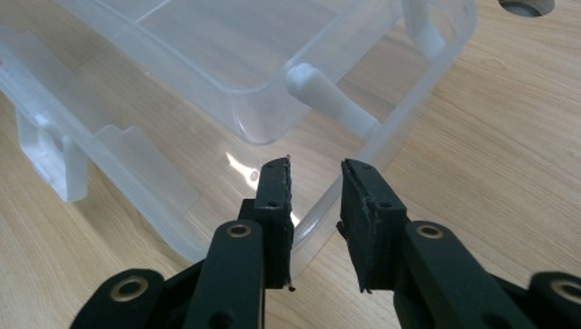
In terms of depth, which comes first from the camera: the spot at pixel 23,143 or the spot at pixel 425,110? Use a full sentence.
For the spot at pixel 23,143 versus the spot at pixel 425,110, closer to the camera is the spot at pixel 23,143.
In terms of depth, which comes first from the camera: the spot at pixel 452,148 or the spot at pixel 114,107? Use a full sentence.
For the spot at pixel 452,148 versus the spot at pixel 114,107, closer to the camera is the spot at pixel 452,148.
In terms of depth, which comes first from the camera: the spot at pixel 81,115 or the spot at pixel 33,150? Use a full sentence.
For the spot at pixel 81,115 versus the spot at pixel 33,150, closer to the camera is the spot at pixel 33,150.
